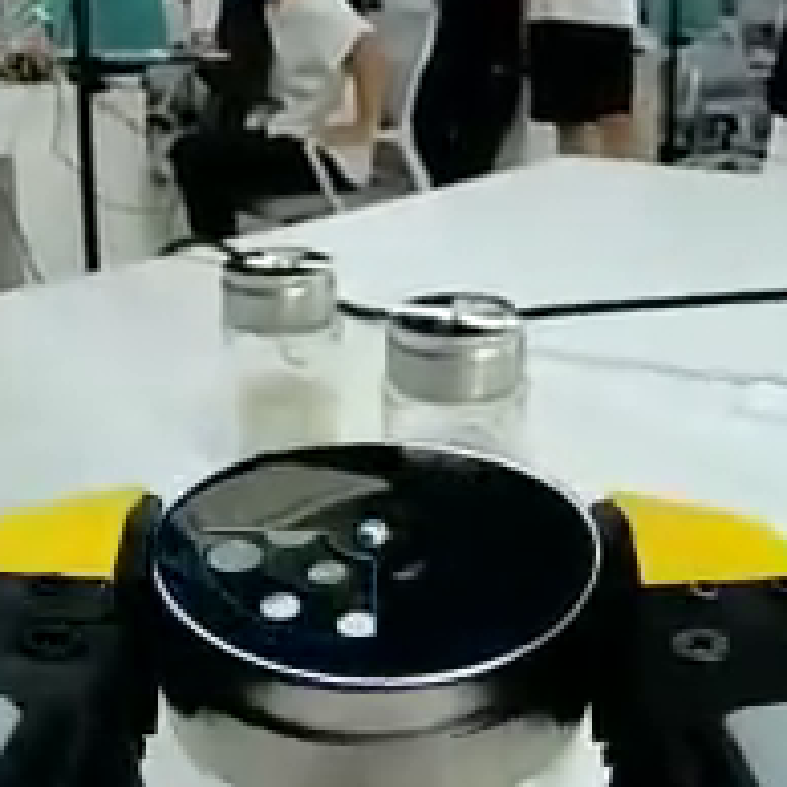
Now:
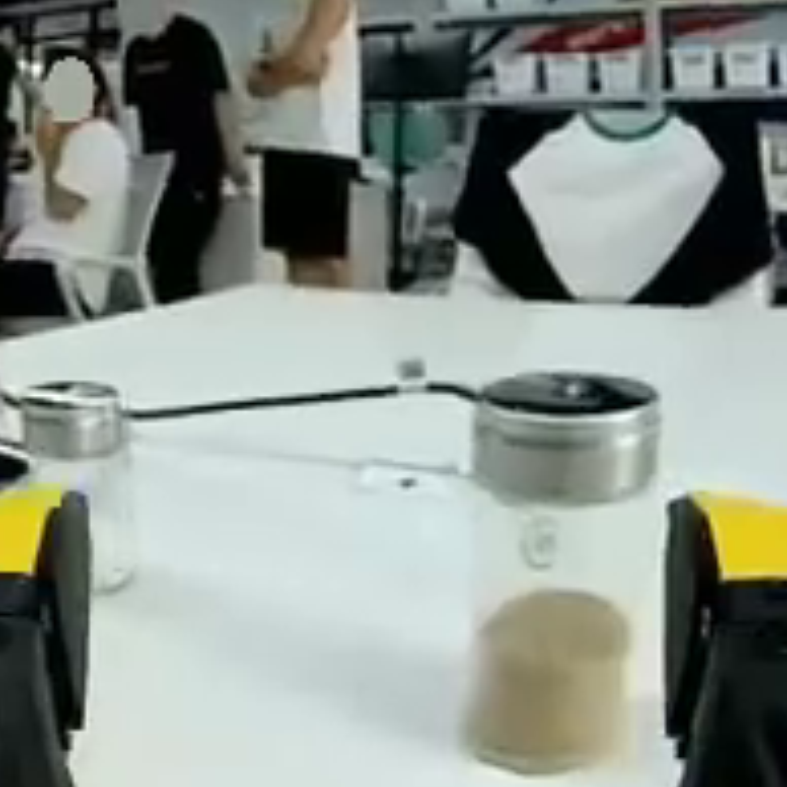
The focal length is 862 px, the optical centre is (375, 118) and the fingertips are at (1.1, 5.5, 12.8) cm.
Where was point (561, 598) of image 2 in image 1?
out of view
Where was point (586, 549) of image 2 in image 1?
out of view
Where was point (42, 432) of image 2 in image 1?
[414, 366]
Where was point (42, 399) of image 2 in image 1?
[420, 319]
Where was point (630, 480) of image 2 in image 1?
out of view
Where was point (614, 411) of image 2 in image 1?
out of view
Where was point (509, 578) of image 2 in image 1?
out of view
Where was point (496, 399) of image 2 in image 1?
out of view
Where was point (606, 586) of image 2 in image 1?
out of view
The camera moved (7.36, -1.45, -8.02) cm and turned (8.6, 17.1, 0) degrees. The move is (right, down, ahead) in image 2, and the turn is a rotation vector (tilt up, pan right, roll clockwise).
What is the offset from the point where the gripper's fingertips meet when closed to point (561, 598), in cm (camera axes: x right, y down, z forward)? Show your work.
Same point in image 1: out of view, so can't triangulate
Depth by eye ≈ 20.7 cm
Right of the camera ≈ 5.1 cm
Down from the camera ≈ 13.2 cm
Offset = (right, down, depth) - fingertips = (5.1, 13.2, 20.7) - (1.1, 5.5, 12.8) = (4.0, 7.7, 7.9) cm
Between the fingers? no
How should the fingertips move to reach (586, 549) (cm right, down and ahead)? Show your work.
Same point in image 1: out of view, so can't triangulate
Depth by eye ≈ 20.7 cm
Right of the camera ≈ 5.7 cm
Down from the camera ≈ 11.7 cm
Offset = (right, down, depth) - fingertips = (5.7, 11.7, 20.7) - (1.1, 5.5, 12.8) = (4.6, 6.2, 7.9) cm
Between the fingers? no
